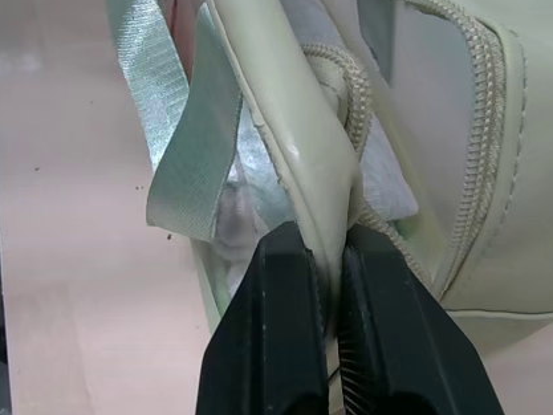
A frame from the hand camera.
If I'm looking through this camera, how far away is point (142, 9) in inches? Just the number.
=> 6.7
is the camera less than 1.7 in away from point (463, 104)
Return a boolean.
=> False
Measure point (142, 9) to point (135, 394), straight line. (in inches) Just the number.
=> 5.5
